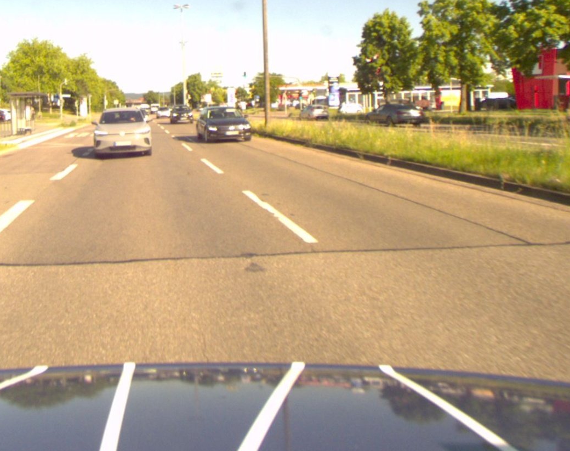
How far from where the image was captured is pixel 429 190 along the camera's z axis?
9726 mm

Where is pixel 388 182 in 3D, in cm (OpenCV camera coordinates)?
(183, -89, 1062)

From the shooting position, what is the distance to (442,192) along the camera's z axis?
957 centimetres

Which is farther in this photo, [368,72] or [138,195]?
[368,72]

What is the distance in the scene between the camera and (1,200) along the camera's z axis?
28.3 ft

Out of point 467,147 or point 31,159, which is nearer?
point 467,147

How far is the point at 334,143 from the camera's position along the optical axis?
631 inches

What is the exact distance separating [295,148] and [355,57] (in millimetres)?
42597

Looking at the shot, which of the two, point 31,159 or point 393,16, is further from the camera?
point 393,16

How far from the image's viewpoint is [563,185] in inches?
334

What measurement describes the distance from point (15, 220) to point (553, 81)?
56.6 meters

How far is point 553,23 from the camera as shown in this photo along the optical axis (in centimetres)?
3100

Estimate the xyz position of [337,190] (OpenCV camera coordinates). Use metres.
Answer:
(0.83, -0.67, 9.72)

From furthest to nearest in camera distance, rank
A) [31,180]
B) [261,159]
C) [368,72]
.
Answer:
[368,72] → [261,159] → [31,180]

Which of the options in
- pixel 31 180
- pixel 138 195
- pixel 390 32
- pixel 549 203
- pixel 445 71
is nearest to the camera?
pixel 549 203

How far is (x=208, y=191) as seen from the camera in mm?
9534

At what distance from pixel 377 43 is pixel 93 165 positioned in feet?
158

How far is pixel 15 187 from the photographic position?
1004cm

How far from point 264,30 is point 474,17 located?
26.5 metres

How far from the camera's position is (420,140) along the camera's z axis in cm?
1312

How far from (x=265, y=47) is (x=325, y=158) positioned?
10432 millimetres

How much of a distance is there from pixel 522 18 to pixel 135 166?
27.0 metres

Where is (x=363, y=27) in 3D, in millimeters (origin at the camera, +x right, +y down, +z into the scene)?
(8426, -21785, 57167)
